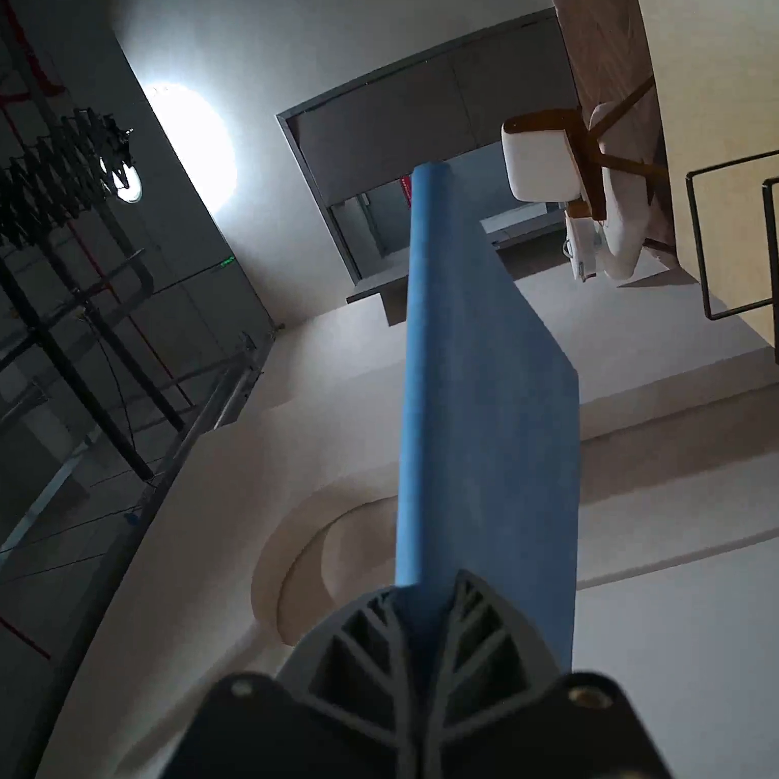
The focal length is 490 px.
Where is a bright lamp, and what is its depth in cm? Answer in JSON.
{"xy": [192, 135], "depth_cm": 343.4}
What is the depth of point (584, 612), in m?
1.258
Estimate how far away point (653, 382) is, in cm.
181.5
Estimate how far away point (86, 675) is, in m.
1.767
